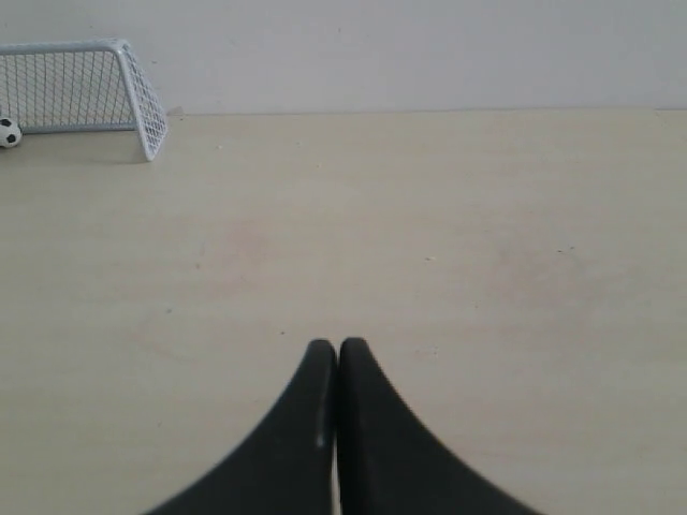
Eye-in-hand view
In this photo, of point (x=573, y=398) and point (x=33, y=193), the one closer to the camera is point (x=573, y=398).
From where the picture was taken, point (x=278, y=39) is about 618 millimeters away.
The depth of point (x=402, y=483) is 66 millimeters.
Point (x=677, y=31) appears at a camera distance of 603 millimeters.
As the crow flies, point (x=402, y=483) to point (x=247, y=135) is 595 millimeters.
